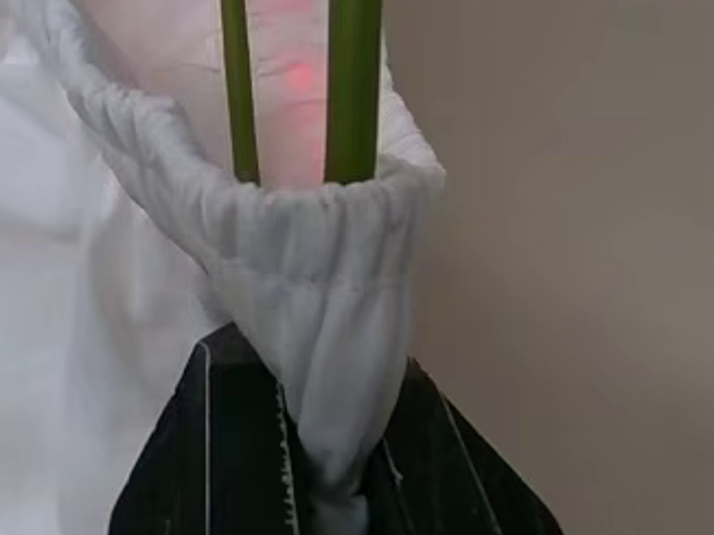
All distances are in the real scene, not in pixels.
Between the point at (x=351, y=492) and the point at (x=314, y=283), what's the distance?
about 17 millimetres
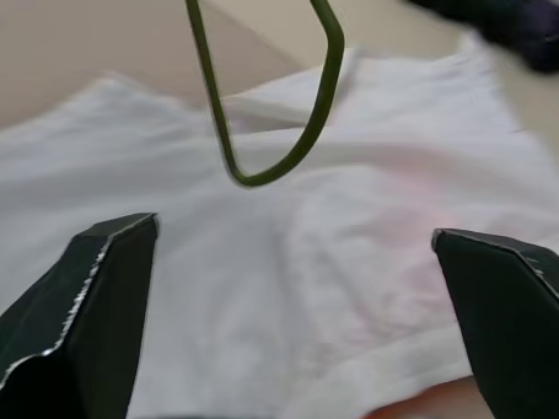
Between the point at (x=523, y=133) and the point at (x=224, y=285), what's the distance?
about 308 millimetres
